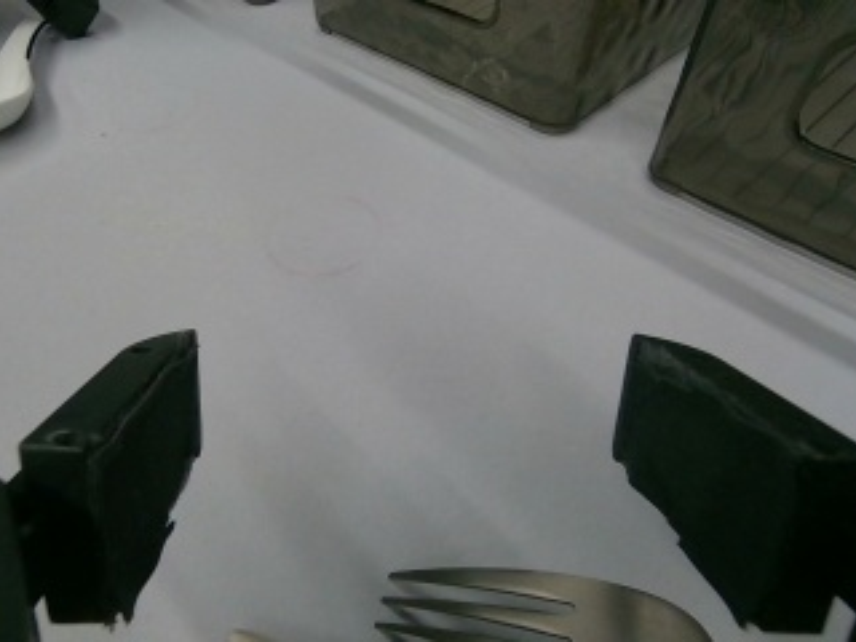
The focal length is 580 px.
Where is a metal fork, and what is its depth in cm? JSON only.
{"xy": [603, 608], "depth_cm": 11.6}
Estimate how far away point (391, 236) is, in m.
0.192
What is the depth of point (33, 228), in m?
0.217
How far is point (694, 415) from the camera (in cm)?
7.9
